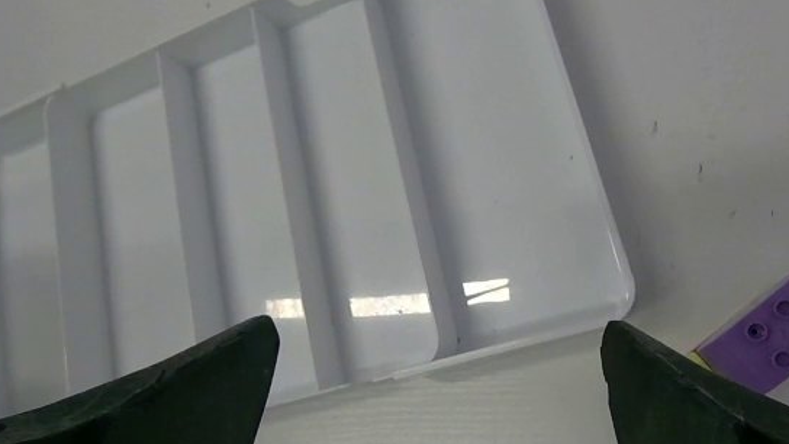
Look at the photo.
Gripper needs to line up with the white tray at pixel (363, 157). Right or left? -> left
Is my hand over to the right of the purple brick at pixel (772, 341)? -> no
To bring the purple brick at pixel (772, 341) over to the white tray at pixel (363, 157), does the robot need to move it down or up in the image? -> up
